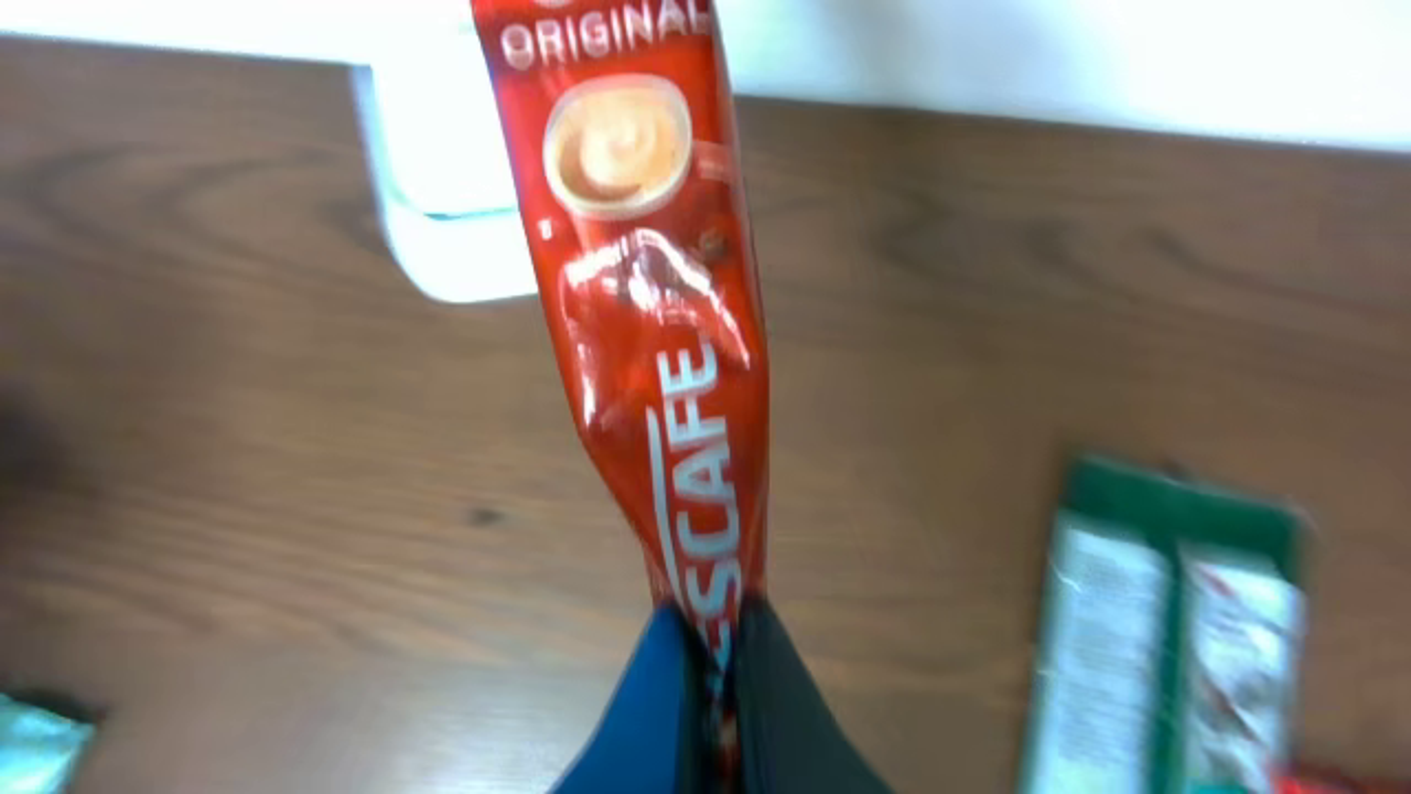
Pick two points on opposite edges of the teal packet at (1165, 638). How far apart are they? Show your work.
Physical span ≈ 13.7 cm
Edge pixels: (1041, 623), (1297, 655)
Apparent span = √((1297 − 1041)² + (655 − 623)²) = 258 px
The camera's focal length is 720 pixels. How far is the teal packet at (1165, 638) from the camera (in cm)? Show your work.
Distance = focal length × physical span ÷ apparent span = 720 × 13.7 ÷ 258 = 38.2 cm
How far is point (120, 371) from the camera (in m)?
0.412
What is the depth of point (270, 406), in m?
0.410
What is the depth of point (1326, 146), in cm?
44.7
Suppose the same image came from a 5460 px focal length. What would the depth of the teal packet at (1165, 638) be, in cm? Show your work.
Distance = focal length × physical span ÷ apparent span = 5460 × 13.7 ÷ 258 = 289.9 cm
